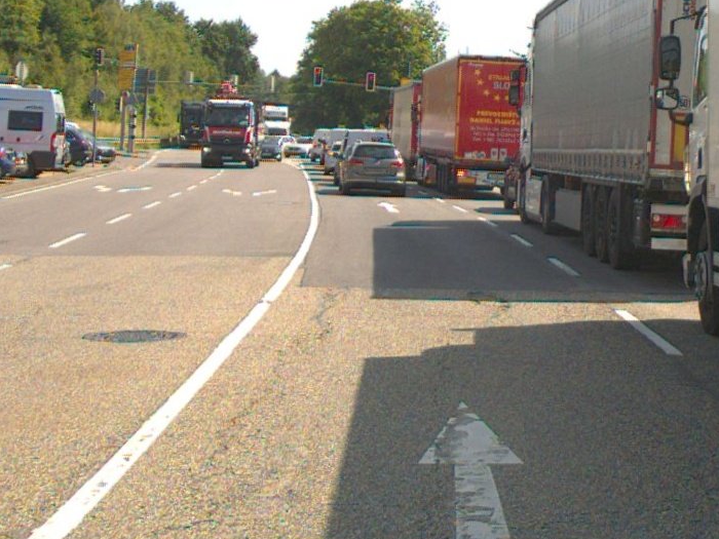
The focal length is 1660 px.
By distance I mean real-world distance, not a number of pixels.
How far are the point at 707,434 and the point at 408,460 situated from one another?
1.79 m

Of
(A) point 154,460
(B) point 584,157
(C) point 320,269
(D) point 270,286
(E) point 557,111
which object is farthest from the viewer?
(E) point 557,111

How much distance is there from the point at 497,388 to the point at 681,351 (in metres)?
2.69

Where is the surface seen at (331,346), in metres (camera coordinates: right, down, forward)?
(-0.21, 0.56, 12.83)

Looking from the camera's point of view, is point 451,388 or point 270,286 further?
point 270,286

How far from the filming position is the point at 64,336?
524 inches

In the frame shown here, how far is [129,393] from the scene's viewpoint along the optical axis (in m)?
10.4

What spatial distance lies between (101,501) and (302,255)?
15.7 metres

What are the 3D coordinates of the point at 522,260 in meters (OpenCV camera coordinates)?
(2.25, -0.12, 22.81)

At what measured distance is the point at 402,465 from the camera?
8130mm

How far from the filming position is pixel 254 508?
7164 mm

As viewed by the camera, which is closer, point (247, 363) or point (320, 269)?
point (247, 363)

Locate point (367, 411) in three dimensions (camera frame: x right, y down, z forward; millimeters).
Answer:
(46, 778, 9683)

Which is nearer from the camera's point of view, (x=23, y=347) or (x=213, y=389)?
(x=213, y=389)

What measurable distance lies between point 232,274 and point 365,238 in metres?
7.83

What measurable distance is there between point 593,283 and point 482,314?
385cm

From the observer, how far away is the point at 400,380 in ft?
36.3

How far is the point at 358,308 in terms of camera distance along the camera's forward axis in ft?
52.0

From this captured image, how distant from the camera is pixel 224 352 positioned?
40.5 ft

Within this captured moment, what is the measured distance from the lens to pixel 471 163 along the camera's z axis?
4791 centimetres

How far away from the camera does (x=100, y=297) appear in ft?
54.3

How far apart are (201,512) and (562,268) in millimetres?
14512

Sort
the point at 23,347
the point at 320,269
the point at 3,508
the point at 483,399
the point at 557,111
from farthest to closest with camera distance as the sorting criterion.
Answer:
the point at 557,111 > the point at 320,269 > the point at 23,347 > the point at 483,399 > the point at 3,508
